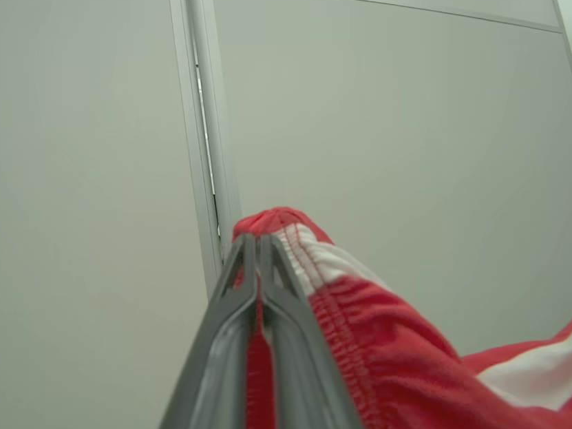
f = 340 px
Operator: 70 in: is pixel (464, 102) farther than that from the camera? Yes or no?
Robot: No.
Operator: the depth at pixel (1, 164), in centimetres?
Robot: 39.2 cm.
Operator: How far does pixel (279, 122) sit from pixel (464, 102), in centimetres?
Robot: 47.9 cm.
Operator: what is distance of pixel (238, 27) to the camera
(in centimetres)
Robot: 57.9 cm.
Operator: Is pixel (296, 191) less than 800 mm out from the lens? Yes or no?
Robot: Yes.
